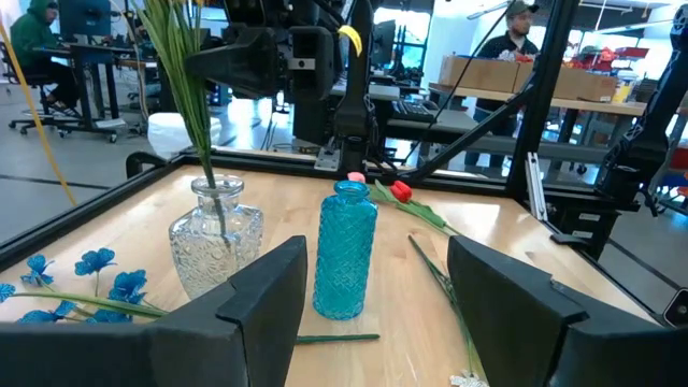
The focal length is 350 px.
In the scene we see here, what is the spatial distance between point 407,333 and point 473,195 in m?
0.51

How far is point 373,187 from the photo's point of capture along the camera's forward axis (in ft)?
2.44

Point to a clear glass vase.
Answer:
[215,242]

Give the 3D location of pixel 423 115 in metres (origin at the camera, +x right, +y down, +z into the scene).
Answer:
(0.280, -0.299, 1.277)

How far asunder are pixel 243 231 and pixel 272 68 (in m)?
0.15

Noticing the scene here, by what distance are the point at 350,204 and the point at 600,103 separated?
105.25 inches

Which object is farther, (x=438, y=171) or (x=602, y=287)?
(x=438, y=171)

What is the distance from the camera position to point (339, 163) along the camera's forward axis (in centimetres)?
77.5

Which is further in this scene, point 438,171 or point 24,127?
point 24,127

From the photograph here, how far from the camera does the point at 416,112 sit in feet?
4.22

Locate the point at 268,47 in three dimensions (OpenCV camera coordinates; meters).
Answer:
(-0.069, -0.131, 0.306)

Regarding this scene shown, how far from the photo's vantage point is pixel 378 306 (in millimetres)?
377

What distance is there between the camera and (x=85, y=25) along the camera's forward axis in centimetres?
368.2

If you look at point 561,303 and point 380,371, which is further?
point 380,371

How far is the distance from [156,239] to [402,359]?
0.35 m

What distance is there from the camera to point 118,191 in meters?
0.56

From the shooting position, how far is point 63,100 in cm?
406.2

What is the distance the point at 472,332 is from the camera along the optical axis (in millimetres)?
91
